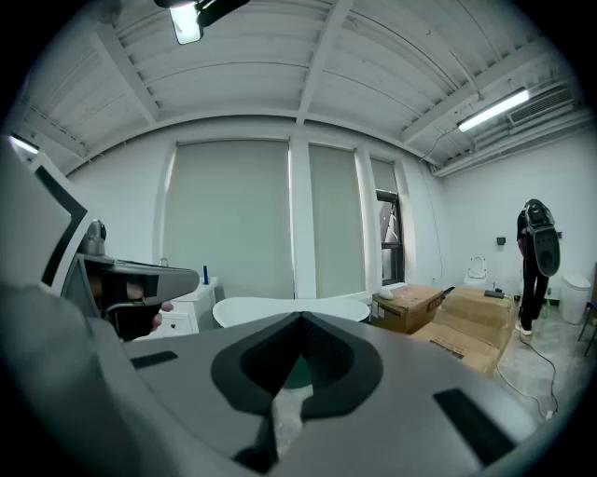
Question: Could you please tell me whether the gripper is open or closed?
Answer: The gripper's jaws appear to be partly open, with a gap between them.

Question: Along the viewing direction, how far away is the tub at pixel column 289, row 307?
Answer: ~1.37 m

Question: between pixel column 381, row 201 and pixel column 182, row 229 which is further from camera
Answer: pixel column 381, row 201

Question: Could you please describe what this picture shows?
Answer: A fisheye view from a gripper shows a white room with covered windows, a white tub-like object, cardboard boxes and a person in dark clothes standing on the right.

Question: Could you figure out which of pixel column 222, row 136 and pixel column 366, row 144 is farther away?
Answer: pixel column 366, row 144

